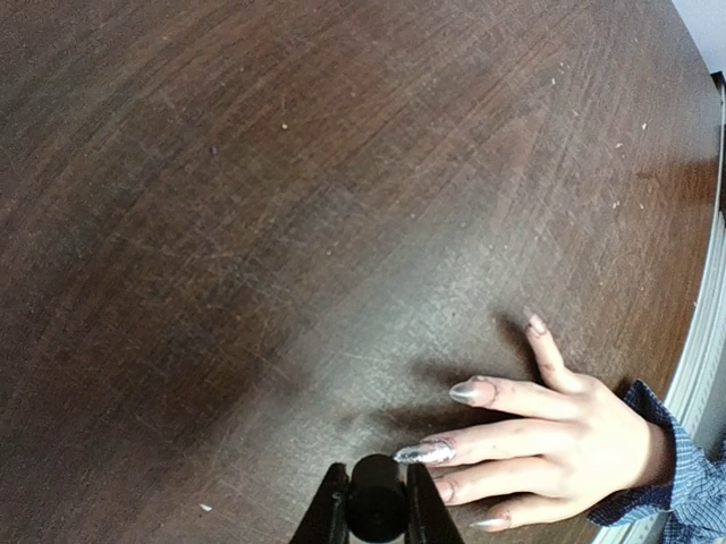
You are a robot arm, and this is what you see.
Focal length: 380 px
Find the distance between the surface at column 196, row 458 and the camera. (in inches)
Along the camera's viewing axis, the surface at column 196, row 458 is 4.7 inches out.
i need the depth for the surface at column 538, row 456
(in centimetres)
Relative to the camera, the surface at column 538, row 456 sits at a depth of 15.8 centimetres.
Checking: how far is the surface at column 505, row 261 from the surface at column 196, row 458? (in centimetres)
The vector from the surface at column 505, row 261 to the surface at column 196, row 458 has a length of 15.8 centimetres.
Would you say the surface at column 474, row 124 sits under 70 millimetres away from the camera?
no
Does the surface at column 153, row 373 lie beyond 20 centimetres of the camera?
no
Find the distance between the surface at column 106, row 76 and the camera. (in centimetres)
Seen from the camera, the surface at column 106, row 76 lies at a depth of 10.3 centimetres.
